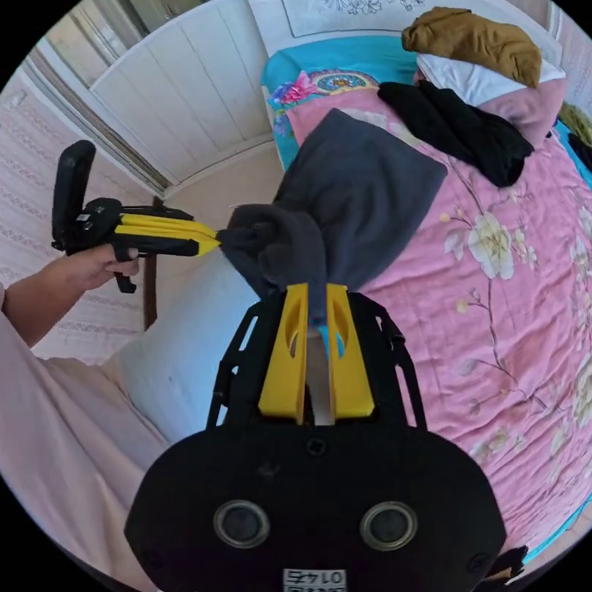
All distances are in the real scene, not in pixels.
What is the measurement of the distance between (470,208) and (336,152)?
0.722ft

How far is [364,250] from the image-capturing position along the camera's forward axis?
0.235 m

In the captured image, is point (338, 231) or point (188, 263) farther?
point (188, 263)

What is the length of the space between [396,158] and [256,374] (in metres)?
0.312

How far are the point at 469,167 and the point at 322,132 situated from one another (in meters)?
0.254

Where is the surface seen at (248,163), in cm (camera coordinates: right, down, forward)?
(-30.8, -79.0, 106.7)

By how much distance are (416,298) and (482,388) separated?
0.155m

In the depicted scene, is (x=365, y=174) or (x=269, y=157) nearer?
(x=365, y=174)

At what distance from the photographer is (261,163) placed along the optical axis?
3.411 feet

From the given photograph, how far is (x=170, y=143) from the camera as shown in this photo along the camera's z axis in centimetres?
87.5

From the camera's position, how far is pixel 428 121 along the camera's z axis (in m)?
0.216

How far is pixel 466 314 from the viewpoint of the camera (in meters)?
0.198

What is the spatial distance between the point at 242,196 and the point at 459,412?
3.985 ft

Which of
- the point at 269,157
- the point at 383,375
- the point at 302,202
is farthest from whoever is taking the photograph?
the point at 269,157

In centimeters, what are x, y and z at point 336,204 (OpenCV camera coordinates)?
(5.4, -12.4, 25.5)

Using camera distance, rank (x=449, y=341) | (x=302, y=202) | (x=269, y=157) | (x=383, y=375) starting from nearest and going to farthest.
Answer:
(x=383, y=375), (x=449, y=341), (x=302, y=202), (x=269, y=157)

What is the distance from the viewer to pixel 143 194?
1072mm

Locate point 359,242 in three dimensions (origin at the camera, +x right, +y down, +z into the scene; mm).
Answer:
(77, -65, 237)

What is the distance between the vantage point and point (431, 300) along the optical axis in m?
0.215

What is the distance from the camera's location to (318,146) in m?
0.264

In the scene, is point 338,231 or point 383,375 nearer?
point 383,375

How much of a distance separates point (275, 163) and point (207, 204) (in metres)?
0.472

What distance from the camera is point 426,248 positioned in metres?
0.226
